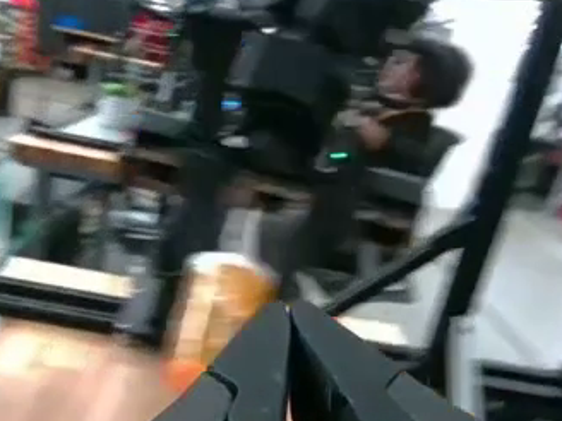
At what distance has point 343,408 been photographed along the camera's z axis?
6.7 cm

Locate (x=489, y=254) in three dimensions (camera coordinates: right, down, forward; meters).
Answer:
(0.264, 0.056, 0.721)

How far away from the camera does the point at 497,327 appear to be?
326.7 centimetres

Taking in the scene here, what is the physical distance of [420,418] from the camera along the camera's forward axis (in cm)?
6.2

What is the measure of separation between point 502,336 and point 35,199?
2.588 metres

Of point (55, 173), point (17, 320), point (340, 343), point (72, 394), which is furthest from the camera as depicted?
point (55, 173)

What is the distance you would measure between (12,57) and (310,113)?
16.415 feet

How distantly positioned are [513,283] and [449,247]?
3697 millimetres

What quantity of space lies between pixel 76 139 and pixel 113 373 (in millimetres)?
1450

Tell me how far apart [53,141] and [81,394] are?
1433 mm

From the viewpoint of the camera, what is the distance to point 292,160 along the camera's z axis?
34.8 centimetres

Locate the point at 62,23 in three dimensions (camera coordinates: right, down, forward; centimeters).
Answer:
(-180.8, -155.1, 452.2)

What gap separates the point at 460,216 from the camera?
0.715 metres

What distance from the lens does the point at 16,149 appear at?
173.1 centimetres

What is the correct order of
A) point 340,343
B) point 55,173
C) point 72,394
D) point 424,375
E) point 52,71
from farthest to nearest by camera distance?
point 52,71, point 55,173, point 424,375, point 72,394, point 340,343

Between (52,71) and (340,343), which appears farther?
(52,71)

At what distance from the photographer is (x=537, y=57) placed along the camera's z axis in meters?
0.658

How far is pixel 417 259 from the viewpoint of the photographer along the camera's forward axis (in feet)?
2.341

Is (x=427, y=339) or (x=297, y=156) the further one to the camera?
(x=427, y=339)

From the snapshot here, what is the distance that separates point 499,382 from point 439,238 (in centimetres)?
24.4

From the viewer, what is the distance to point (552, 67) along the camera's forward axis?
0.655 meters

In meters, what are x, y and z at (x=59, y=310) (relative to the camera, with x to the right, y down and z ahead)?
(-0.293, 0.132, 0.709)

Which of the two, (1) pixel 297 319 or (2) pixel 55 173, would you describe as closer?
(1) pixel 297 319
